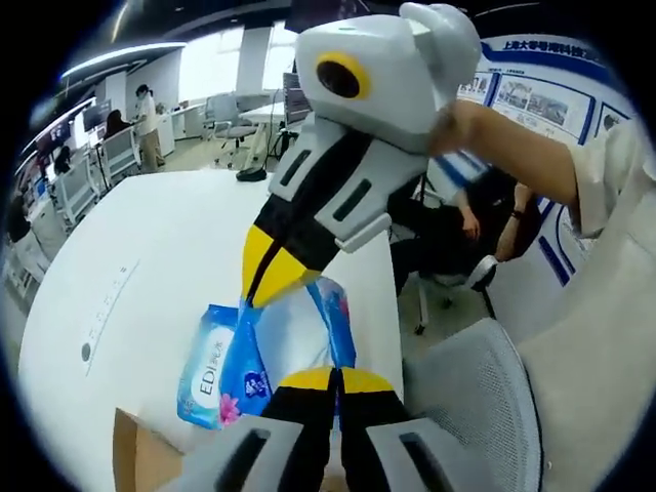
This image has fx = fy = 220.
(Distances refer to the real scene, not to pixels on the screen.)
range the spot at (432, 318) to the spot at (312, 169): 137.8cm
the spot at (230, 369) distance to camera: 11.1cm
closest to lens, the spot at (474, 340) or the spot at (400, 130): The spot at (400, 130)
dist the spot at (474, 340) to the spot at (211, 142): 410.8cm
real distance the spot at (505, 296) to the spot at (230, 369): 177.4cm
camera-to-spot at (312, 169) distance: 11.1cm
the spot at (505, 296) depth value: 126.3cm
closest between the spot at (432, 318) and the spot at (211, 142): The spot at (432, 318)
